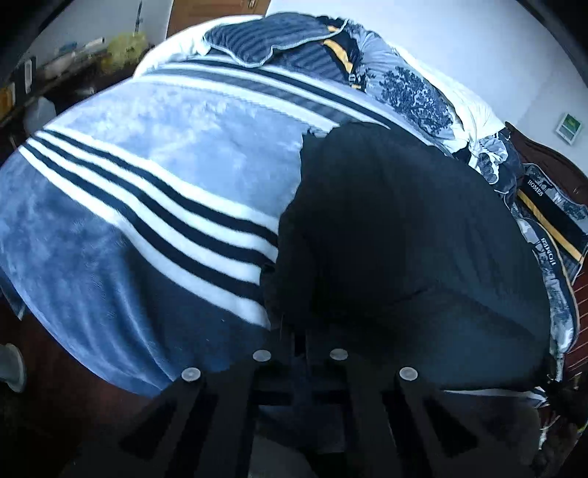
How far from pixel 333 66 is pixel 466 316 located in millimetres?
881

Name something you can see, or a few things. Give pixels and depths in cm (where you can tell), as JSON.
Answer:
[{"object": "large black garment", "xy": [404, 239], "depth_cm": 18.1}, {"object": "dark wooden headboard", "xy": [548, 158]}, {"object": "blue blanket", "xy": [147, 184], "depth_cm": 17.6}]

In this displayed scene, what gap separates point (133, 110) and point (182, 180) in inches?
8.73

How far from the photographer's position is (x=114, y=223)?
0.142m

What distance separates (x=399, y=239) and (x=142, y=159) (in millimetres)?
271

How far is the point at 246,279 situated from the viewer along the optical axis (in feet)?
0.520

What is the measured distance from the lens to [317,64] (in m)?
0.611

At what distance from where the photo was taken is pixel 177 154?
0.207 metres

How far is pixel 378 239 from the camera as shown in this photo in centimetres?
17.7

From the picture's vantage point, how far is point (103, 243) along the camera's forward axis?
0.128 m

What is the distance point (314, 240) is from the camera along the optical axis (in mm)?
168

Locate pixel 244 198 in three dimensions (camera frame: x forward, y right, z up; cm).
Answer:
(19.9, -4.5, 4.9)

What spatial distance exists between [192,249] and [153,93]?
14.77 inches

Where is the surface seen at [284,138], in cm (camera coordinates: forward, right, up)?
(28.2, -1.3, 15.6)

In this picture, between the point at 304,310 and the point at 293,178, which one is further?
the point at 293,178

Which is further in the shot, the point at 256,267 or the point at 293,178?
the point at 293,178

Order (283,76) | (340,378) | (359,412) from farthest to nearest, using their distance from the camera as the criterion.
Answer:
1. (283,76)
2. (340,378)
3. (359,412)

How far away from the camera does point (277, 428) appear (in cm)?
10.9
